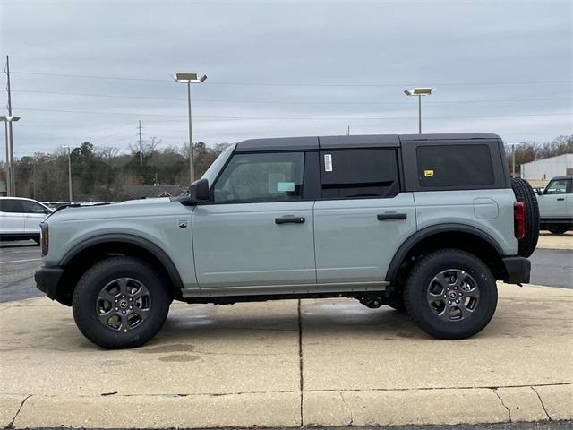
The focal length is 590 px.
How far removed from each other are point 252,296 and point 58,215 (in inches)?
78.5

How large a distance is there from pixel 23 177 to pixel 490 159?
79.0 metres

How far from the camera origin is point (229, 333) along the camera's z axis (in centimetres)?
625

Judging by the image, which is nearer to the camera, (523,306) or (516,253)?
(516,253)

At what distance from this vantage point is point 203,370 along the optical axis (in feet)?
16.0

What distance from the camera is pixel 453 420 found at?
400 centimetres

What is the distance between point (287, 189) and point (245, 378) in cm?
190

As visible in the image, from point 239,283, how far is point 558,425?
9.50 feet

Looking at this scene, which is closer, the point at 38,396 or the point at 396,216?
the point at 38,396

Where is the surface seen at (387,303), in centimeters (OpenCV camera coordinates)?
(111, 98, 657)

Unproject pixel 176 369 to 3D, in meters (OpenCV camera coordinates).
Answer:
(-0.90, 1.27, 4.89)

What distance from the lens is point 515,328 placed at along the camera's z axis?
6203 millimetres

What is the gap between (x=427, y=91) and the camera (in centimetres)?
3350

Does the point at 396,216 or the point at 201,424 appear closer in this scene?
the point at 201,424

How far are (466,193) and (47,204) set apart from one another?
104 feet

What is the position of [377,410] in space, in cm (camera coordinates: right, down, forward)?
(62, 134, 406)

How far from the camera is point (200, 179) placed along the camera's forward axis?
222 inches

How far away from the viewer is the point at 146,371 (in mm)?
4852

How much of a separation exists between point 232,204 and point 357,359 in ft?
6.00

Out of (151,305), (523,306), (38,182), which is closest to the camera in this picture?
(151,305)

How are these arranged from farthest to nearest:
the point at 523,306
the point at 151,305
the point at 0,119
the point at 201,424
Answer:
the point at 0,119, the point at 523,306, the point at 151,305, the point at 201,424

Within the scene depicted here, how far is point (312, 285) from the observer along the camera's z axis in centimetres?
566

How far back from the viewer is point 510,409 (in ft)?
13.4
